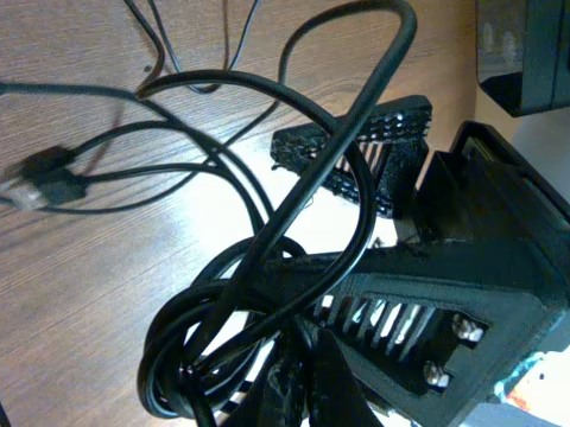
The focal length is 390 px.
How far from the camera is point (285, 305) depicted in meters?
0.106

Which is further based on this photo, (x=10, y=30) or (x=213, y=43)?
(x=213, y=43)

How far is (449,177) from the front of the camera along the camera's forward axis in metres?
0.165

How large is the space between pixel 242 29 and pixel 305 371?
1.121ft

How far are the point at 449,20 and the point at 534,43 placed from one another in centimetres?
61.3

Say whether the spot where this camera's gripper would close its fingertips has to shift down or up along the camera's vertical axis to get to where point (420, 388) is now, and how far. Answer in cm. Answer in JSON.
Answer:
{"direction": "down", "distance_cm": 1.9}

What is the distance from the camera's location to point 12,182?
26.1cm

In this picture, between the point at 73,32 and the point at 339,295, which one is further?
the point at 73,32

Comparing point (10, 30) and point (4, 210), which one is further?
point (4, 210)

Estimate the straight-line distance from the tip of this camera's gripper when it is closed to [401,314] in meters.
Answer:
0.031

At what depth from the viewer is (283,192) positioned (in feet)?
1.458

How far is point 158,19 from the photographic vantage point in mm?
296

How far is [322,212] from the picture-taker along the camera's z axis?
1.661ft

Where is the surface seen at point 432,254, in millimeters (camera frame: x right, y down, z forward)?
(39, 11, 99)

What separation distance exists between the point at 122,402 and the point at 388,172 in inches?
13.00

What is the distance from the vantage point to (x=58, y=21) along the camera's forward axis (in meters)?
0.255

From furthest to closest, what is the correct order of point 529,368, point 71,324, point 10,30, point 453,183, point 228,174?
point 228,174 > point 71,324 > point 10,30 > point 453,183 > point 529,368

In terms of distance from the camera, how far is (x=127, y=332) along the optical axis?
350 mm

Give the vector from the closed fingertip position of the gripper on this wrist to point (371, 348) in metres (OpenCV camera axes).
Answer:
(0.020, 0.008, 0.022)

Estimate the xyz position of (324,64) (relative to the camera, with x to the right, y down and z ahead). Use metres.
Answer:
(0.046, -0.170, 0.436)

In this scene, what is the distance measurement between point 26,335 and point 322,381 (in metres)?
0.303

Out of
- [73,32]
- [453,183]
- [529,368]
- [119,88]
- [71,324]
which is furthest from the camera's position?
[71,324]

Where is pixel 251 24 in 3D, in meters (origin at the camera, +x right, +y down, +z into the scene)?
(-0.030, -0.173, 0.354)

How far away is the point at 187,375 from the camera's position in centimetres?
11.1

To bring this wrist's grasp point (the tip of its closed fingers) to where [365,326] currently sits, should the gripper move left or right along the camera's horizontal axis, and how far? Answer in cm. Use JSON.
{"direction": "right", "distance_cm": 1.8}

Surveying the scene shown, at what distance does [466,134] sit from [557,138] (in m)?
0.055

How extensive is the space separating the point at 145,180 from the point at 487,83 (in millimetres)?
267
